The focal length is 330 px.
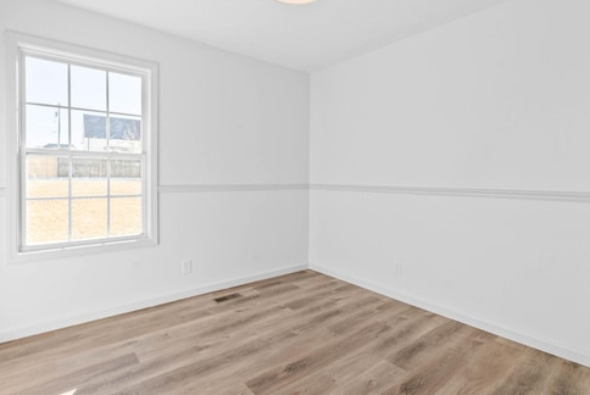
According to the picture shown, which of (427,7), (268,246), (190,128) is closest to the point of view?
(427,7)

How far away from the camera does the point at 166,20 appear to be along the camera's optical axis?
2.79 m

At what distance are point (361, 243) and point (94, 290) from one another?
255cm

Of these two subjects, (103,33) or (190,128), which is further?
(190,128)

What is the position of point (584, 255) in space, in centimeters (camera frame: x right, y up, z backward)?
(190, -37, -218)

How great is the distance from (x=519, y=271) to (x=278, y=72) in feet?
10.2

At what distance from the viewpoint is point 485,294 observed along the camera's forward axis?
2692mm

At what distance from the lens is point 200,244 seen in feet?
11.2

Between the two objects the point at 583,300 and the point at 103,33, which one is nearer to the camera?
the point at 583,300

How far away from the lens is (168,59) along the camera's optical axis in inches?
121

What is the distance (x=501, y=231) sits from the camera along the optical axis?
8.44 ft

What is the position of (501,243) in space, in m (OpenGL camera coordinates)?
(1.60, -0.35, -2.58)

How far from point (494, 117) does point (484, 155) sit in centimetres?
30

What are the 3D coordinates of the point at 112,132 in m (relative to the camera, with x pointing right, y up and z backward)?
(-1.59, 0.58, -2.91)

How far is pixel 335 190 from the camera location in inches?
157

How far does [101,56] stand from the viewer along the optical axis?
2.72 meters

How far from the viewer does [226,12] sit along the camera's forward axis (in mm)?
2652

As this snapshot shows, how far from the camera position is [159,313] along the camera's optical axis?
2.96 m

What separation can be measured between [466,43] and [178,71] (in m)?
2.58

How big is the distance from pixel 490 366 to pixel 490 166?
1.43m

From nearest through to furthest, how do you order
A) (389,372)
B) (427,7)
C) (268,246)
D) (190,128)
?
1. (389,372)
2. (427,7)
3. (190,128)
4. (268,246)

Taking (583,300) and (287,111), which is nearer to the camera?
(583,300)

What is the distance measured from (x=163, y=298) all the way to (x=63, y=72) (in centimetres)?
211
